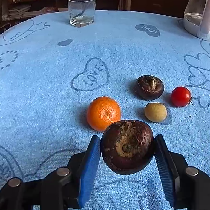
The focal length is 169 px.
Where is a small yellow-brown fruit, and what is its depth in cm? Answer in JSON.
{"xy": [155, 111], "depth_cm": 19.9}
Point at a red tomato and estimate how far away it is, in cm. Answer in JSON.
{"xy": [180, 96], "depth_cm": 22.4}
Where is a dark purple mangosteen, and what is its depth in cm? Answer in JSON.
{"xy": [127, 147], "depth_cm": 11.4}
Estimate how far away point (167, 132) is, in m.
0.20
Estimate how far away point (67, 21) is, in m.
0.43
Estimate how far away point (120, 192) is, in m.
0.14
